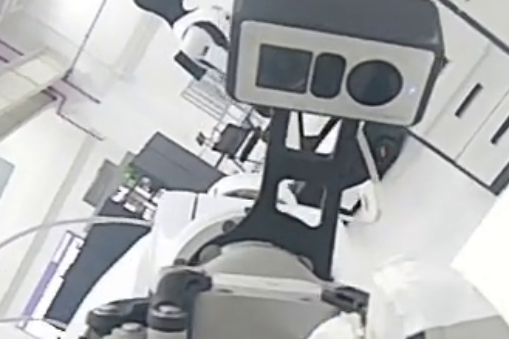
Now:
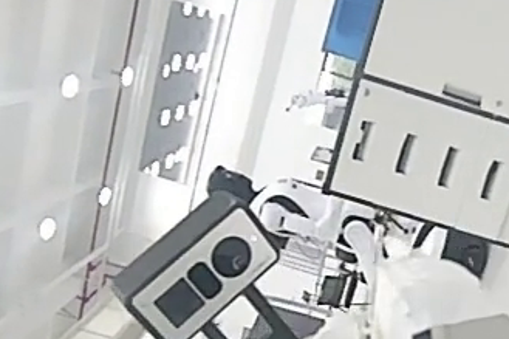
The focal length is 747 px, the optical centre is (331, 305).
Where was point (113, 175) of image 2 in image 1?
out of view
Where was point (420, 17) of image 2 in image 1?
out of view
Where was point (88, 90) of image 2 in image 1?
out of view
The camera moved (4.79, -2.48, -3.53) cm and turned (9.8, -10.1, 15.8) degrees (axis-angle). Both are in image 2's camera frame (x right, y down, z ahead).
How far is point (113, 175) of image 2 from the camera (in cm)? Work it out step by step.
Match in image 1: out of view, so can't triangulate
Estimated depth ≈ 612.2 cm
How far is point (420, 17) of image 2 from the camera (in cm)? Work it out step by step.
Match in image 1: out of view, so can't triangulate
Estimated depth ≈ 181.5 cm
